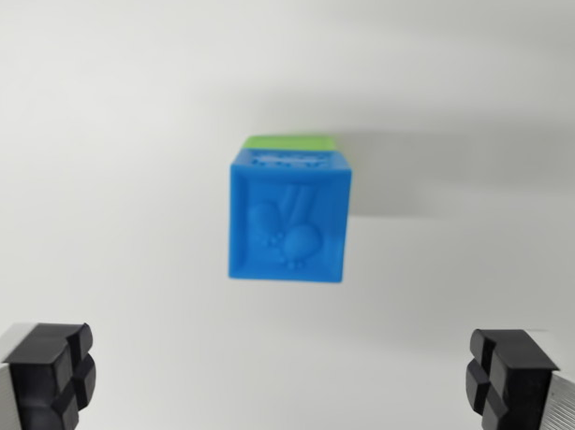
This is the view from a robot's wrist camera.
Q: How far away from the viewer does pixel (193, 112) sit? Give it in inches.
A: 12.1 inches
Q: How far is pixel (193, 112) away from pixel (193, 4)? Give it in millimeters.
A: 64 millimeters
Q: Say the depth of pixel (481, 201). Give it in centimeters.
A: 32.1 centimeters
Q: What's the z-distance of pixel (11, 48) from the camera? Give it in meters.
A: 0.298 meters
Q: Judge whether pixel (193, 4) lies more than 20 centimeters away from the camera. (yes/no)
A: yes
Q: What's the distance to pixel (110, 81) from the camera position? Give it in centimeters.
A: 30.3 centimeters
